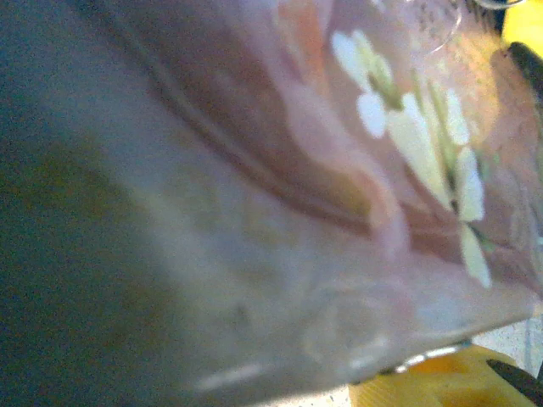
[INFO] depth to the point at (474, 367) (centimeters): 6
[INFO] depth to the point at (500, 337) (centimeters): 27
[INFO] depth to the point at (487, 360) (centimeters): 6
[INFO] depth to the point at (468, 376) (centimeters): 6
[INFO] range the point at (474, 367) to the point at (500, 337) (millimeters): 269
